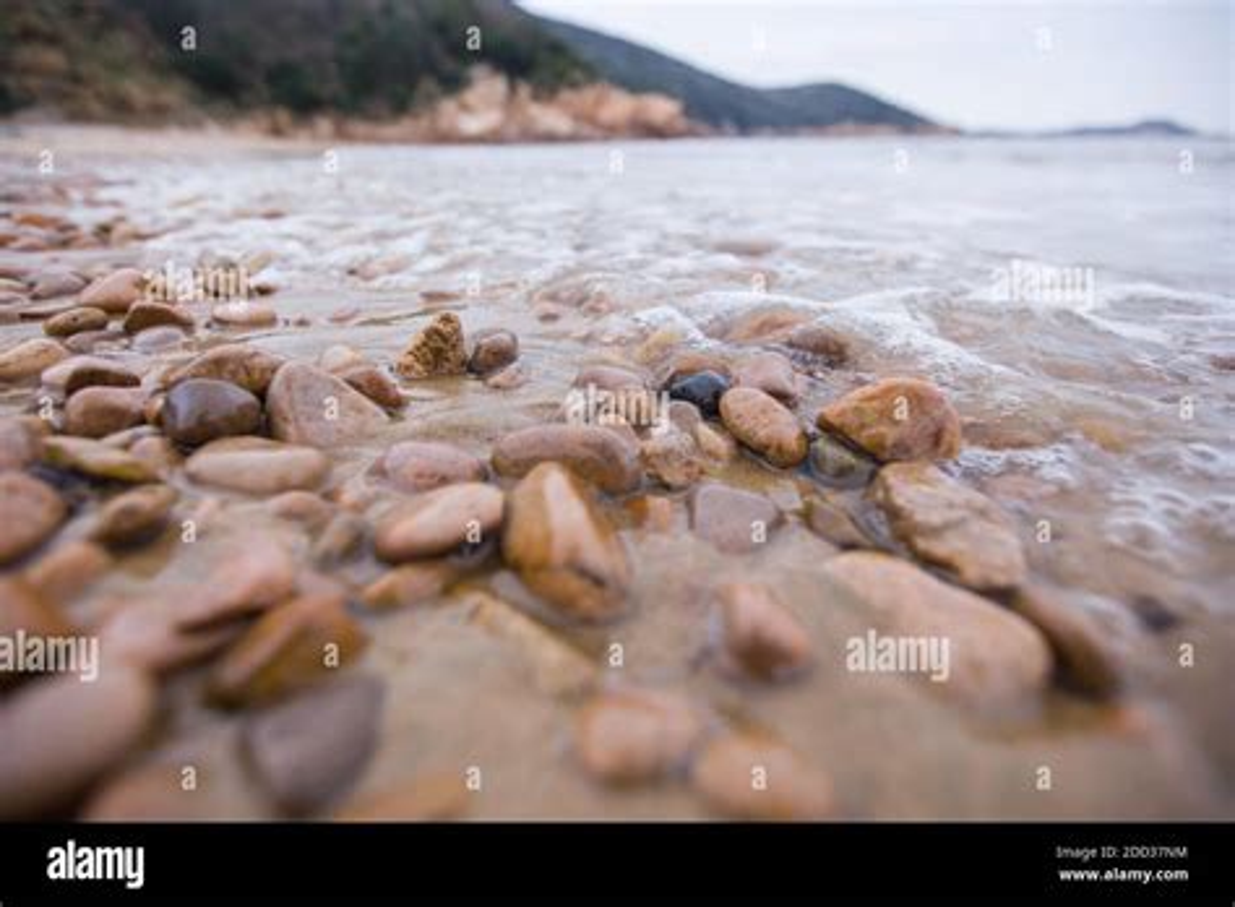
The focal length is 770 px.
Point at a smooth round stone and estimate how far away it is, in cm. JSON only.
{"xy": [566, 546], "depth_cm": 25.2}
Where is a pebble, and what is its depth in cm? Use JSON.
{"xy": [954, 619], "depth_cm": 23.8}
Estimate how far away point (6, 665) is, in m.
0.202
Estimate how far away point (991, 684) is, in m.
0.223
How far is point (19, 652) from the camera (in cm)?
20.6
